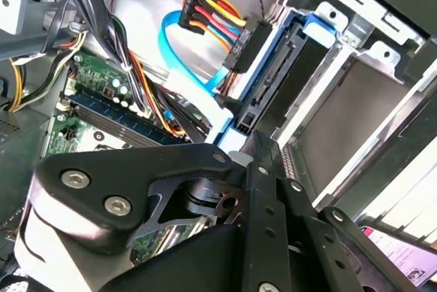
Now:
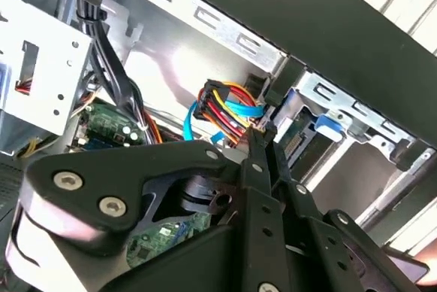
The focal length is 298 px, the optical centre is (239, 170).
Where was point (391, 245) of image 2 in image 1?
[405, 230]
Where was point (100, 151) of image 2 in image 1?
on the gripper
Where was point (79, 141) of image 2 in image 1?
[66, 92]
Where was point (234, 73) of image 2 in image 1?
hidden
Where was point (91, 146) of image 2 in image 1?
[77, 97]
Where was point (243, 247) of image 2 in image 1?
on the gripper
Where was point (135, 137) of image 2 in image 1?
[125, 91]
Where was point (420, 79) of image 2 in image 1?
out of view
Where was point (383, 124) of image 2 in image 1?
[384, 18]
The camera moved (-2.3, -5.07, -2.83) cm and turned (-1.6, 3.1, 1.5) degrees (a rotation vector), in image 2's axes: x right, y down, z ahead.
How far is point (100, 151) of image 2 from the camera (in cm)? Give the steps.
Match in image 1: it moves with the camera, so can't triangulate
Depth by eye ≈ 8.4 cm
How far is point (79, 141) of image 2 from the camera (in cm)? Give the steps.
Match in image 1: (66, 92)
Lens distortion: small
With the camera's turn undone = (66, 92) rotated by (1.6, -3.1, -1.5) degrees = (40, 85)
Disparity in y = 85 - 141 = -56 px
Pixels from centre = 85 - 170 = -85 px
Depth = (focal length · move down - pixels from centre · move ahead) / disparity = (298 · (-5.07) - (-85) · (-2.83)) / (-56) = (-1510.86 - 240.55) / (-56) = -1751.41 / (-56) = 31.3 cm
